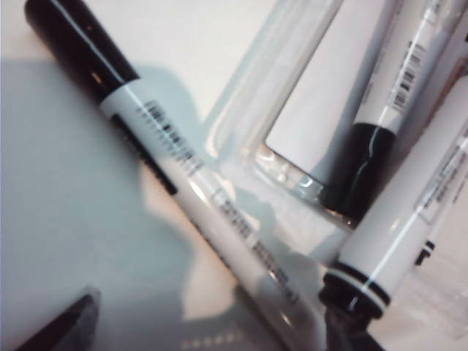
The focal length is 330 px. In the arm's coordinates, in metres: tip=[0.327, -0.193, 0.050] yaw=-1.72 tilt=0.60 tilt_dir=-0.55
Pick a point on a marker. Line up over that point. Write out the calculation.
Marker: pixel (66, 25)
Where the gripper would land: (199, 290)
Offset right in the image ~ -0.040 m
Offset up in the image ~ 0.076 m
Image right, in the arm's axes = (cos(yaw), sin(yaw)) = (cos(-1.72), sin(-1.72)) = (-0.149, -0.989)
Image up, in the arm's axes = (-sin(yaw), cos(yaw)) = (0.989, -0.149)
Move = offset right * image right + offset up * image up = -0.040 * (-0.149, -0.989) + 0.076 * (0.989, -0.149) = (0.081, 0.028) m
Goal = tip + move = (0.327, -0.193) + (0.081, 0.028) = (0.408, -0.165) m
Length of the move = sqrt(0.081**2 + 0.028**2) = 0.086 m
Already lined up (within 0.02 m)? 0.086 >= 0.02, so no
